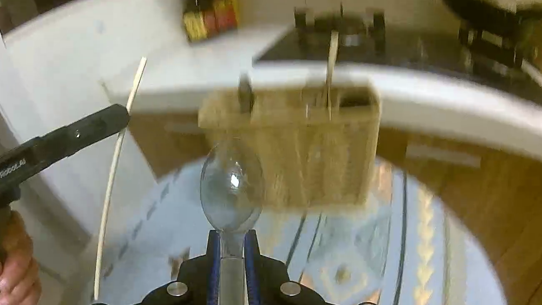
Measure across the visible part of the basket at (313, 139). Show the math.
Real span ≈ 14.3 cm
Opposite edges: (287, 87), (295, 208)
Apparent span = √((295 − 287)² + (208 − 87)²) = 121 px
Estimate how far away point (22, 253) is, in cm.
13.5
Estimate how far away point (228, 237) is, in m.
0.136
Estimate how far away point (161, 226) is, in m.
0.363
